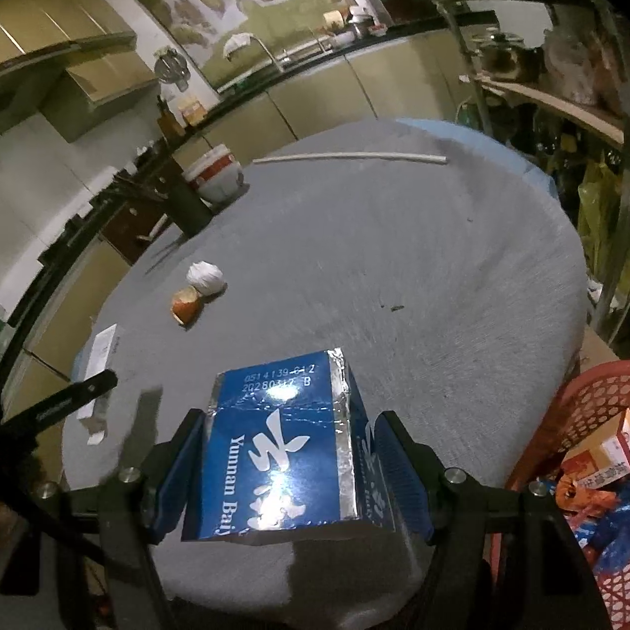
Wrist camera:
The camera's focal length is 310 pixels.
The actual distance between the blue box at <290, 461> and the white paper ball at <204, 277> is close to 32.6 centimetres.
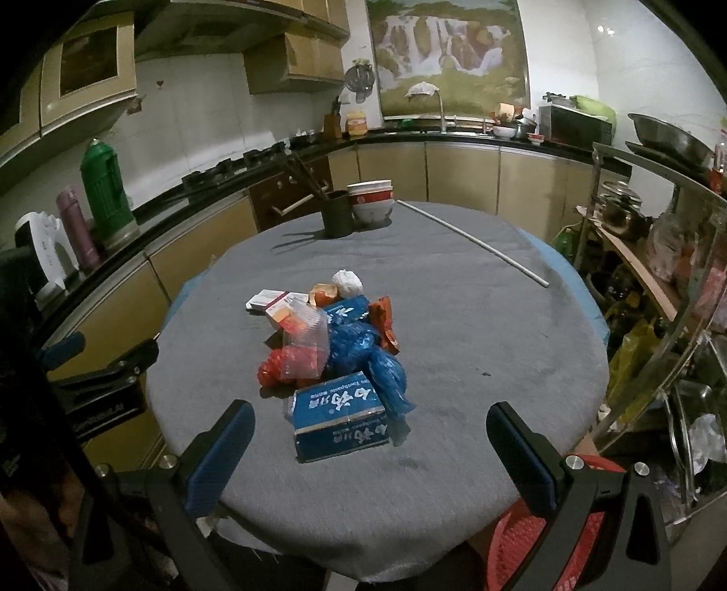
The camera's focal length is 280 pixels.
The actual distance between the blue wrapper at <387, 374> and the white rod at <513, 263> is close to 37.5 centimetres.
